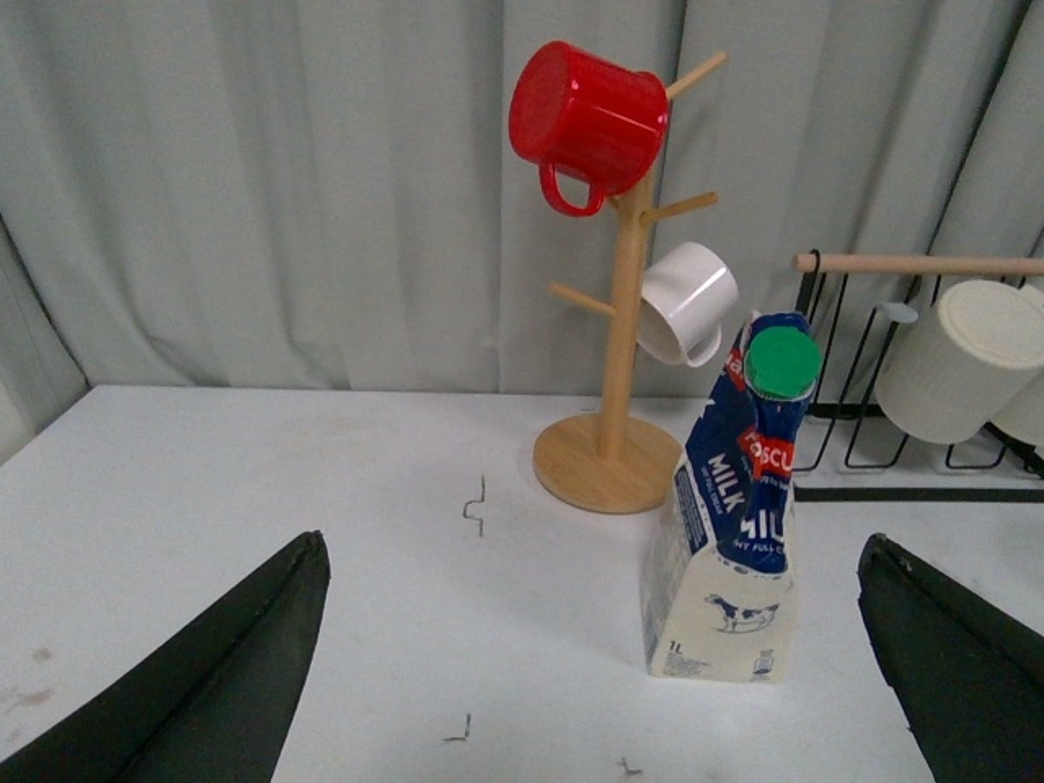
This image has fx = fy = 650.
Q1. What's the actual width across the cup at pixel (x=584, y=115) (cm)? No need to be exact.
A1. 9 cm

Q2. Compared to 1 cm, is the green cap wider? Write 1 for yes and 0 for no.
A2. 1

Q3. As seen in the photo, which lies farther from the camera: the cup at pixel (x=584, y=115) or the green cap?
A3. The cup

